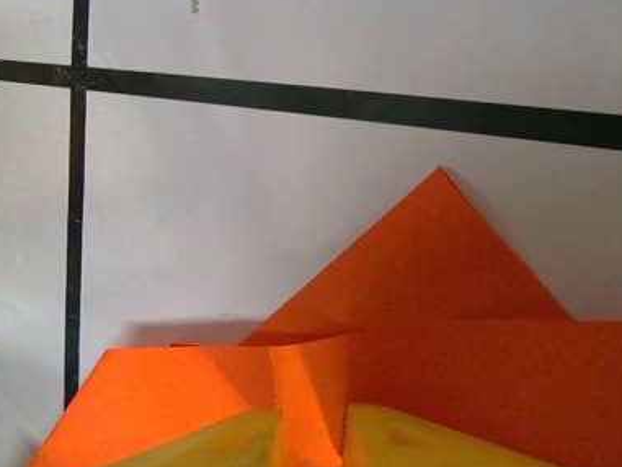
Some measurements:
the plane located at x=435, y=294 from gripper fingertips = 2.9 cm.
